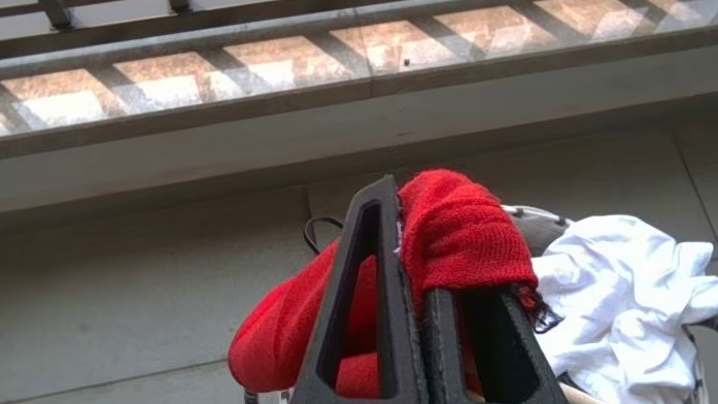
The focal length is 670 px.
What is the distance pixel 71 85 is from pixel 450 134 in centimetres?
50.6

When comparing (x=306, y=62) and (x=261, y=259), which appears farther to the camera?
(x=261, y=259)

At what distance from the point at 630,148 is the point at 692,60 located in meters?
0.184

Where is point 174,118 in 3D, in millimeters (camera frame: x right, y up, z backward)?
(-210, 95, -757)

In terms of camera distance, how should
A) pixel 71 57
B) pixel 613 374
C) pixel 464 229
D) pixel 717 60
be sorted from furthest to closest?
pixel 717 60, pixel 71 57, pixel 613 374, pixel 464 229

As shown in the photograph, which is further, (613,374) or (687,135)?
(687,135)

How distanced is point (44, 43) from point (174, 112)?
0.503 feet

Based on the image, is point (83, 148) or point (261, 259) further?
point (261, 259)

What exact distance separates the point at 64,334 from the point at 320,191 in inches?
16.43

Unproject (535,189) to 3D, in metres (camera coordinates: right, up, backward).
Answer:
(0.268, 0.019, -1.035)

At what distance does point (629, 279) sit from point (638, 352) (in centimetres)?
6.4

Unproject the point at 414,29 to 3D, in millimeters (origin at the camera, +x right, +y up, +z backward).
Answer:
(64, 203, -799)

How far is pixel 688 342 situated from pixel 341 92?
447 millimetres

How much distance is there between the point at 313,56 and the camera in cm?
78.0

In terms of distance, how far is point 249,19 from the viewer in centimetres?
75.4

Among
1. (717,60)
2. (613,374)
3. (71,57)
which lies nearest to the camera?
(613,374)

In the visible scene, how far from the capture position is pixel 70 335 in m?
0.915

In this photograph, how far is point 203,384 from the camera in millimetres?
900

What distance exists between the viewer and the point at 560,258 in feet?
2.028

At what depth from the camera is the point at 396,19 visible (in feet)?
2.627

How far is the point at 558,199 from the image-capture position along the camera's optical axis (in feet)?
3.378

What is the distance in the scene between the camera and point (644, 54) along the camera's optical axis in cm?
84.2

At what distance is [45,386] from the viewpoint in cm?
88.8
